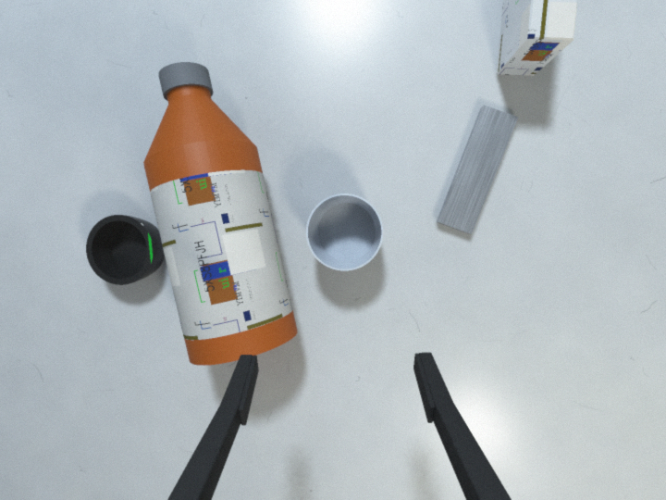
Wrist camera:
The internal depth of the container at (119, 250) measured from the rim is 1.9 cm.
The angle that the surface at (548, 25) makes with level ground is 0°.
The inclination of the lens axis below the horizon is 84°.
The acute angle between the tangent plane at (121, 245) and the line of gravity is 90°.
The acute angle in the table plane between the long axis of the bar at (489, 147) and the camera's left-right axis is 70°.
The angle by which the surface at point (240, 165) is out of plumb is 34°.
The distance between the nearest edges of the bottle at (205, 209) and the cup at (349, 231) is 1.9 cm.
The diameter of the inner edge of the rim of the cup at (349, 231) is 4.5 cm.
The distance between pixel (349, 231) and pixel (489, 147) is 10.9 cm.
